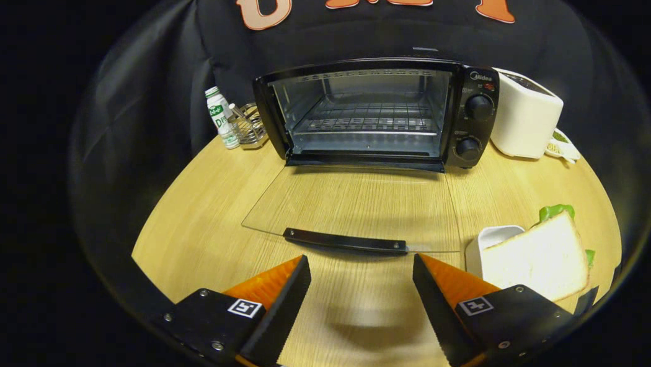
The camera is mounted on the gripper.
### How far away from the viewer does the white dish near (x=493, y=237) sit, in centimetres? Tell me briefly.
The estimated depth of the white dish near (x=493, y=237) from the camera is 16.9 centimetres.

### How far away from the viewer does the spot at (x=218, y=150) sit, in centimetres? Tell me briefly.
The estimated depth of the spot at (x=218, y=150) from the camera is 50.3 centimetres.

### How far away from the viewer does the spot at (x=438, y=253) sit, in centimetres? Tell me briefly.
The estimated depth of the spot at (x=438, y=253) from the camera is 20.0 centimetres.

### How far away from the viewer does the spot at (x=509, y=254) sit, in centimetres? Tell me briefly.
The estimated depth of the spot at (x=509, y=254) from the camera is 14.0 centimetres.

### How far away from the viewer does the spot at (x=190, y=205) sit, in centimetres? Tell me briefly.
The estimated depth of the spot at (x=190, y=205) from the camera is 36.0 centimetres.

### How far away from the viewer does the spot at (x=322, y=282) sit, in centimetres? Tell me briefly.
The estimated depth of the spot at (x=322, y=282) from the camera is 20.8 centimetres.

